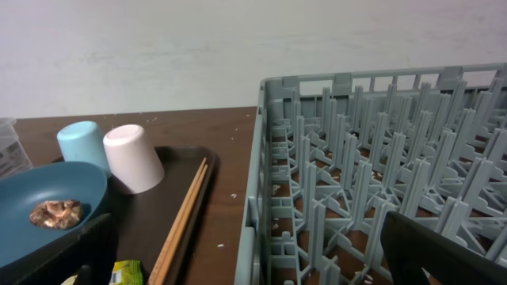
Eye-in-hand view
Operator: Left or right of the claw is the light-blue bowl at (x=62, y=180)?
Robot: left
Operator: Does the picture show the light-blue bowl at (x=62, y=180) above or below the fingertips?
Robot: above
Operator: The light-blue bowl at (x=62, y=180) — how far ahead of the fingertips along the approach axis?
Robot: approximately 24 centimeters
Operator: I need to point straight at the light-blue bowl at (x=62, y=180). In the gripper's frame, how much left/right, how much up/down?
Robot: left: 28 centimeters and down: 13 centimeters
